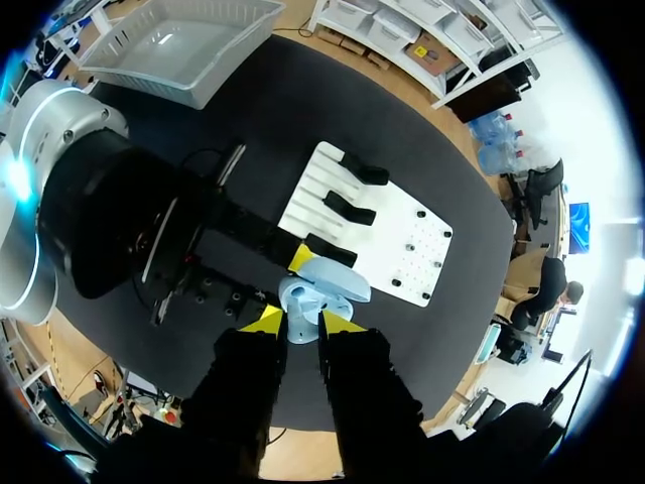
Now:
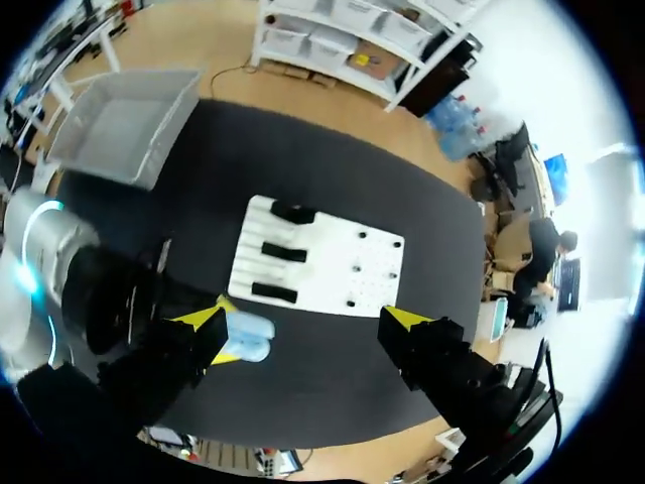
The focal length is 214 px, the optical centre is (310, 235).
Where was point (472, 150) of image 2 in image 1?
[506, 170]
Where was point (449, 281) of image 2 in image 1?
[477, 286]
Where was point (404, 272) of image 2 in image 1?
[446, 265]
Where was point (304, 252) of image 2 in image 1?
[373, 213]
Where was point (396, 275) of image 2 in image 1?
[440, 265]
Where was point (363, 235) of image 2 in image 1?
[421, 214]
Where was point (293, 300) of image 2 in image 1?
[350, 264]
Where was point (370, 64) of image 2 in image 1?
[427, 57]
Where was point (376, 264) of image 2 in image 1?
[426, 248]
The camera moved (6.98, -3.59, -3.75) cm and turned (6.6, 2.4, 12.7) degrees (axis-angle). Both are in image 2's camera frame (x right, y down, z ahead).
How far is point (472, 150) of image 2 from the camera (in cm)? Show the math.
In image 1: (506, 170)
Lens distortion: too large to triangulate
Depth ~ 136.2 cm
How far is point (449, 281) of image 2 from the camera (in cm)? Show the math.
In image 1: (477, 286)
Lens distortion: too large to triangulate
Depth ~ 42.6 cm
